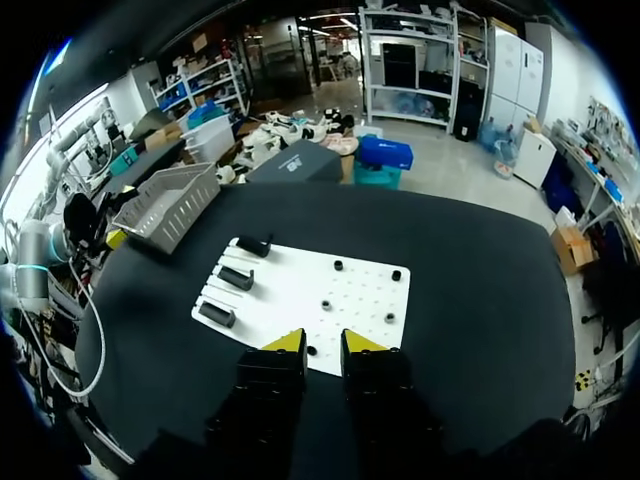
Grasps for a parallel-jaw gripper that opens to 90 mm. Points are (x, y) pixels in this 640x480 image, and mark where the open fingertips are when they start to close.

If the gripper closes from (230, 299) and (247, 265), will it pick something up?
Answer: Yes

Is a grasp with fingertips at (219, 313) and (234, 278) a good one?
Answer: No

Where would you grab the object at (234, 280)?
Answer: [[234, 294], [246, 270]]

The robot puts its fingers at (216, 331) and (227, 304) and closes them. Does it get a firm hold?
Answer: Yes

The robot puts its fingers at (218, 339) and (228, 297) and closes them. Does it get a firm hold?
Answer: Yes

